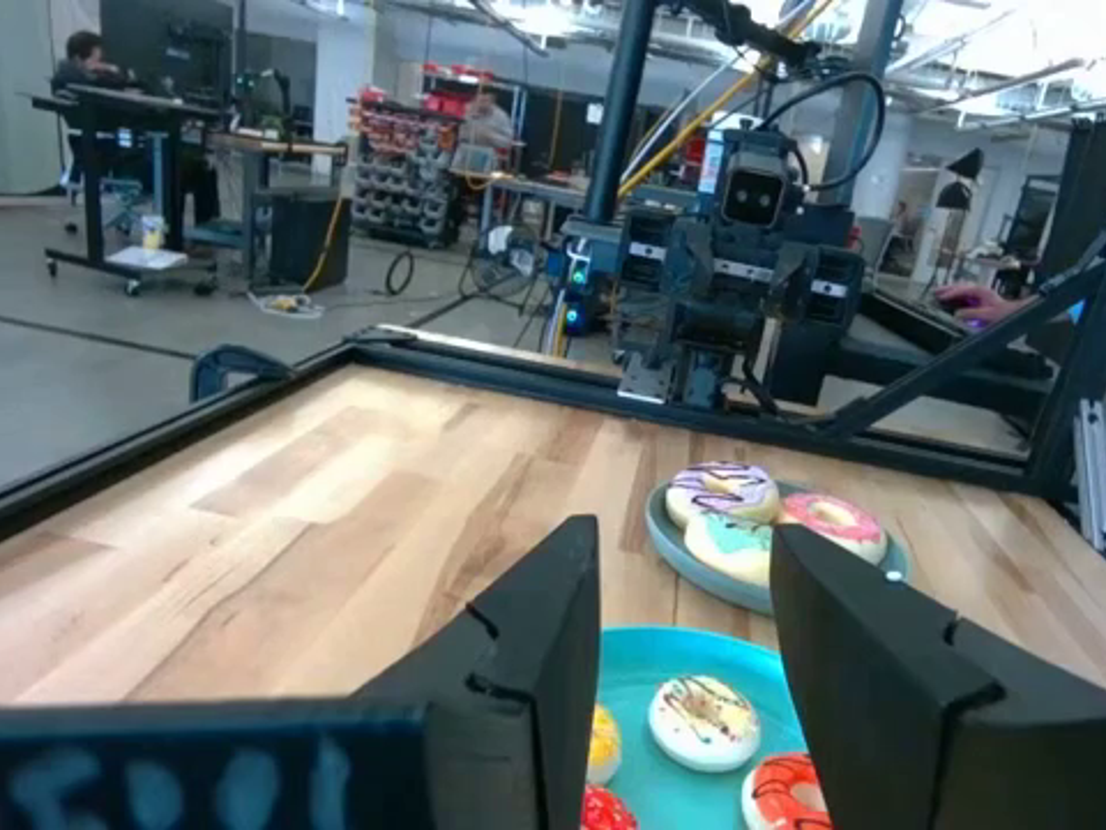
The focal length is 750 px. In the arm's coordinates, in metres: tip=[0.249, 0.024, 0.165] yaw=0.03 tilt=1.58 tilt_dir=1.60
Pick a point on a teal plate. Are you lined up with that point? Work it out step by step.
Teal plate: pixel (676, 796)
Where the gripper would land if lowered vertically: below the image
Offset right in the image ≈ 0.039 m
Offset up in the image ≈ 0.130 m
Image right, in the arm's axes = (cos(yaw), sin(yaw)) = (cos(0.03), sin(0.03)) = (1.000, 0.030)
Image up, in the arm's axes = (-sin(yaw), cos(yaw)) = (-0.030, 1.000)
Move = offset right * image right + offset up * image up = 0.039 * (1.000, 0.030) + 0.130 * (-0.030, 1.000) = (0.035, 0.131) m
Goal = tip + move = (0.249, 0.024) + (0.035, 0.131) = (0.284, 0.155) m
Length of the move = sqrt(0.035^2 + 0.131^2) = 0.136 m
Lined up (within 0.02 m)? 0.136 >= 0.02, so no
